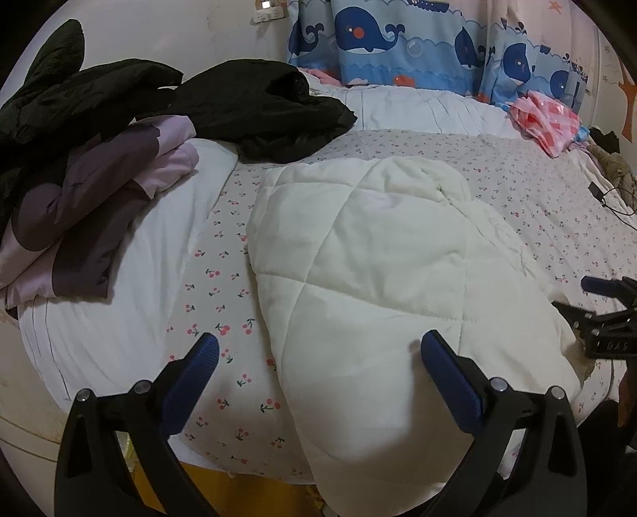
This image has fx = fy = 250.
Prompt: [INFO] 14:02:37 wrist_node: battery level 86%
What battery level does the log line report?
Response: 86%

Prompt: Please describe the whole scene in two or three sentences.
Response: A puffy white quilted item lies in the middle of a bed, on a pale sheet with a small red print. Dark padded fabric and a purple and pink folded item are piled on the left, while a blue curtain or cloth with whales on it hangs at the back. Black gripper jaws reach in from the bottom and the right side.

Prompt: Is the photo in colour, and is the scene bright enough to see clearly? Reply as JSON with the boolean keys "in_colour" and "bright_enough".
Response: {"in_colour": true, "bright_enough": true}

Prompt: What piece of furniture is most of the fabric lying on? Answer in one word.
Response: Bed

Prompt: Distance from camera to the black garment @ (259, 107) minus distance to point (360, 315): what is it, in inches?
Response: Approx. 11.3 inches.

